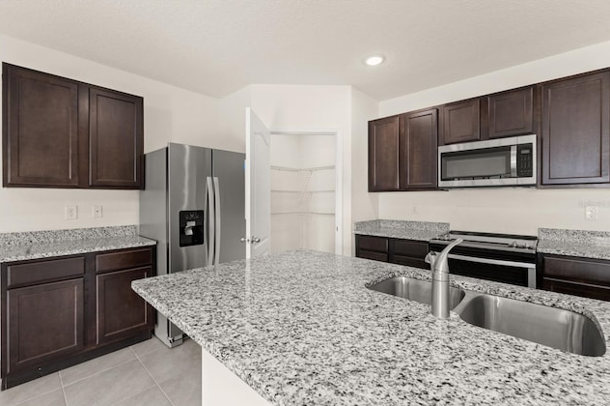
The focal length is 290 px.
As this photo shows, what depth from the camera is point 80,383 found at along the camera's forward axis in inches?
77.2

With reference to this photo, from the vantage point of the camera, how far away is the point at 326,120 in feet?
10.4

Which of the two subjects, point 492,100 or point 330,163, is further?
point 330,163

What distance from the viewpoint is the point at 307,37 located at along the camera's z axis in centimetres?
221

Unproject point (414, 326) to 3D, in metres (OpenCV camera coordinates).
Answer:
(0.31, 0.35, 0.82)

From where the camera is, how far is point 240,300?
101 centimetres

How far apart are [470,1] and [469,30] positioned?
350 mm

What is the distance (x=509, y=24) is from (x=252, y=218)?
240 cm

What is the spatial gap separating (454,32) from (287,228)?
3.15 m

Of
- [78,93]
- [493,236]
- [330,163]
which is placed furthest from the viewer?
[330,163]

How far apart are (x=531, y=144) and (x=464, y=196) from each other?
0.82 metres

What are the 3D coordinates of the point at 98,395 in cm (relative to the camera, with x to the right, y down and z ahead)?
(-134, 125, 184)

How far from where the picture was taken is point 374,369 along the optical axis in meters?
0.61

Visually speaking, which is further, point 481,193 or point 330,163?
point 330,163

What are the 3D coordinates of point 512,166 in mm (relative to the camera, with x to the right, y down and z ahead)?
(1777, -310, 2455)

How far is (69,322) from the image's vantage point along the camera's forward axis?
6.90 ft

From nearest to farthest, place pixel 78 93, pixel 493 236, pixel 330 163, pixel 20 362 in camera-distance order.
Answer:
pixel 20 362 < pixel 78 93 < pixel 493 236 < pixel 330 163

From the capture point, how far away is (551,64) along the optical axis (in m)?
2.55

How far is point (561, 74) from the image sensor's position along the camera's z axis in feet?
8.20

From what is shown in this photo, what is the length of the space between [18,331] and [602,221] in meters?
4.42

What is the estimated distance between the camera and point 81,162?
2.30 metres

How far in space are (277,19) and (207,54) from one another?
829 millimetres
